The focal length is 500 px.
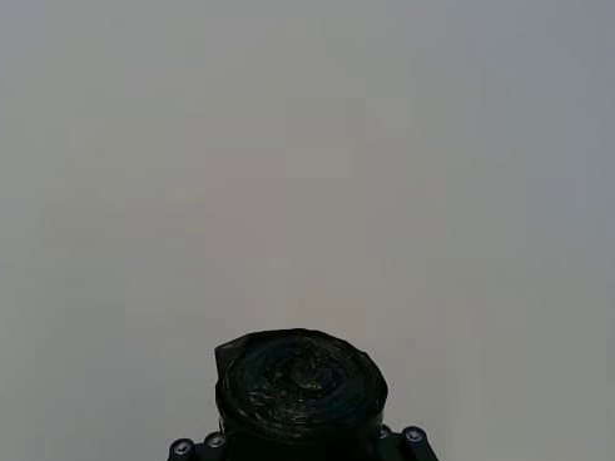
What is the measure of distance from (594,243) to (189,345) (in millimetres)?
325

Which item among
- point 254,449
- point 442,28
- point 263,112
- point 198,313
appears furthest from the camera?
point 198,313

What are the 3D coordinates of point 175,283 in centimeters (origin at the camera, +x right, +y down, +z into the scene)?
(-11.4, 4.6, 42.1)

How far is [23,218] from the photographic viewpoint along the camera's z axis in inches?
17.38

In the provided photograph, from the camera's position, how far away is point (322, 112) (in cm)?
37.0

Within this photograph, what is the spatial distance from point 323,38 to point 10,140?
0.294 meters

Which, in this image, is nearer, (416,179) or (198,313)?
(416,179)

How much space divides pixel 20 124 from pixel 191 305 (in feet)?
0.727

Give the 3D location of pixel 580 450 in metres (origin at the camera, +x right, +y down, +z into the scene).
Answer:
(0.206, 0.166, 0.377)

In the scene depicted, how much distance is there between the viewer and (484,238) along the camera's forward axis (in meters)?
0.363

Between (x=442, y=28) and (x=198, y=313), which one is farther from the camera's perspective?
(x=198, y=313)

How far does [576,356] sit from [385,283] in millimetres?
146

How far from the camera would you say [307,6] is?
35.9 centimetres

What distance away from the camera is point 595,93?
0.331 m

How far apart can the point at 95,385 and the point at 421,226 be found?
334 millimetres

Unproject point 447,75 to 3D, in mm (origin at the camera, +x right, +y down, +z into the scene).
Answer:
(97, -107, 348)

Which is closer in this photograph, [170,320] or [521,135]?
[521,135]

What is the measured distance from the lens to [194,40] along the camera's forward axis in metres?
0.380

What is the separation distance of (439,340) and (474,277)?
0.056m

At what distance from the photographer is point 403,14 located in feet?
1.137

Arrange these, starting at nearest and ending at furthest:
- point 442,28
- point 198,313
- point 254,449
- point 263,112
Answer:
point 254,449 < point 442,28 < point 263,112 < point 198,313

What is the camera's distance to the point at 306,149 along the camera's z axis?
0.378 meters

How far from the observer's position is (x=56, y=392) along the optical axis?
0.466 meters
